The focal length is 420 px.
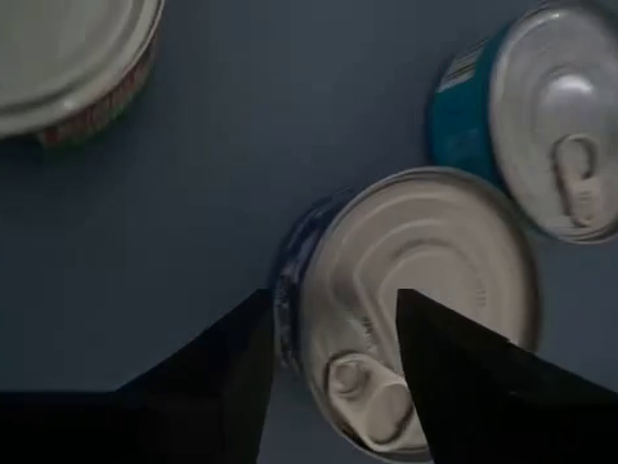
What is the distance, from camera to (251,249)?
5.18 inches

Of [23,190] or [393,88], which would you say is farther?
[393,88]

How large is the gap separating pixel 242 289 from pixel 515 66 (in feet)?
0.364

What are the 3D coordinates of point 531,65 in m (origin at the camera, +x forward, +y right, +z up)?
(0.135, 0.071, 0.053)

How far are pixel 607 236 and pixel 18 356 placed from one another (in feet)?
0.624

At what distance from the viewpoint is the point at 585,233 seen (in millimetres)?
146

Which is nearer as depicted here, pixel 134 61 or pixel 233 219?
pixel 134 61

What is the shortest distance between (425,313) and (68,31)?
0.312 feet

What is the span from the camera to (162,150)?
121 mm

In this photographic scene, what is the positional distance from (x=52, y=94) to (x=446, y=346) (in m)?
0.093

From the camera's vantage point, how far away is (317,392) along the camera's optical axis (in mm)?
106

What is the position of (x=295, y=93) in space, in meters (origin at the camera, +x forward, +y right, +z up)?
(0.138, -0.005, 0.046)

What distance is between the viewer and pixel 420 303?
0.095 meters

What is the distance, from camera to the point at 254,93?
0.434ft

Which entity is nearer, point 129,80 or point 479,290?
point 129,80

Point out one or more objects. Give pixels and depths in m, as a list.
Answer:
- blue-sided tin (446, 251): 0.122 m

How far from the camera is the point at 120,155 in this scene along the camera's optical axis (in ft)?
0.384

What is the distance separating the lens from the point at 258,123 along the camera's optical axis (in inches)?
5.22
